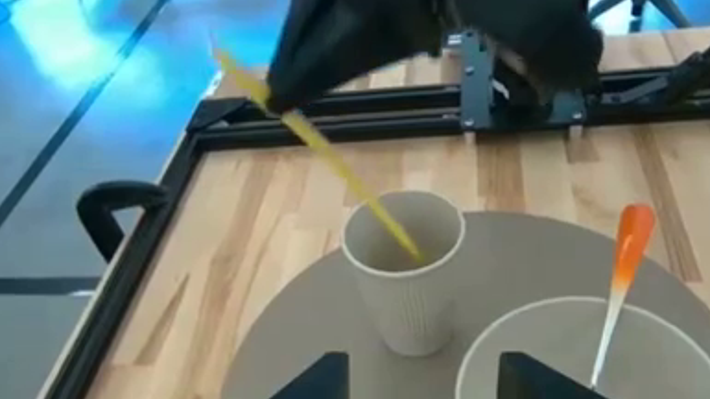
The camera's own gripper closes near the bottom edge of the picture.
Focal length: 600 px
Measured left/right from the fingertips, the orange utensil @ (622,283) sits fifteen centimetres to the right.
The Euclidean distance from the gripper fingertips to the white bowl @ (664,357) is thirty-one centimetres.
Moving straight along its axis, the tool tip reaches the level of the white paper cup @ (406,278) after twenty-six centimetres.
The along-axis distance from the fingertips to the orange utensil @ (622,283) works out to twenty-six centimetres.
